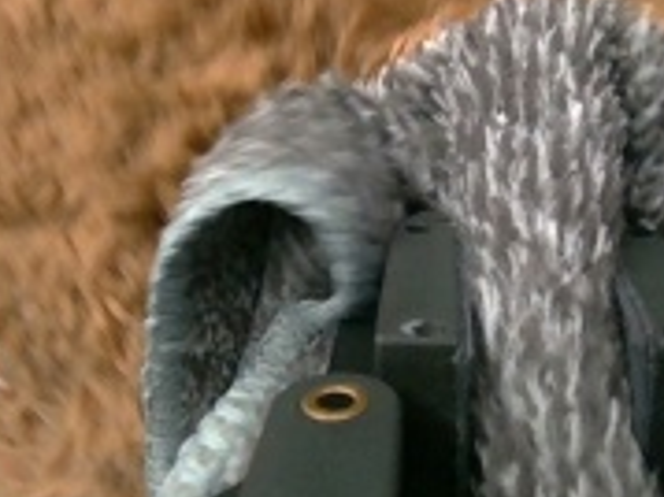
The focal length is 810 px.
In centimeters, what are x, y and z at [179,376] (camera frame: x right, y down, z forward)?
(-1.8, 1.6, 10.3)

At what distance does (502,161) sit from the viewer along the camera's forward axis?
0.09 m

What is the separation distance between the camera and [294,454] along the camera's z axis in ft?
0.21

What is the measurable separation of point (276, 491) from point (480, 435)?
22mm

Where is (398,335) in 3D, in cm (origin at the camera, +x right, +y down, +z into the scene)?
(0.6, 0.8, 7.3)

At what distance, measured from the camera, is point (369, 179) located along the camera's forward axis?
9.6 cm

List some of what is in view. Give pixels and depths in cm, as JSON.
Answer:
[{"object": "grey fuzzy cloth", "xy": [561, 328], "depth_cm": 7.7}]

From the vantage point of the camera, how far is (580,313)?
3.08 inches

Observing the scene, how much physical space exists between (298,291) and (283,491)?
42 mm

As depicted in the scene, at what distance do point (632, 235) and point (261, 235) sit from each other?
4.6 centimetres

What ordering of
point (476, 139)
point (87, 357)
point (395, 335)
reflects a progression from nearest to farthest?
point (395, 335) → point (476, 139) → point (87, 357)

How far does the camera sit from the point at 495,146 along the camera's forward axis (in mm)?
93

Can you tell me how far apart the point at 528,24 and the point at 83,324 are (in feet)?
0.34

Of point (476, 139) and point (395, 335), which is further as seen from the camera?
point (476, 139)

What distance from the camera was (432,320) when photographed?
74 millimetres

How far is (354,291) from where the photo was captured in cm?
9.1

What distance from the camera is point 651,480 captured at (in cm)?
7.0

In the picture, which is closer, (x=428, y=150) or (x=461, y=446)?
(x=461, y=446)
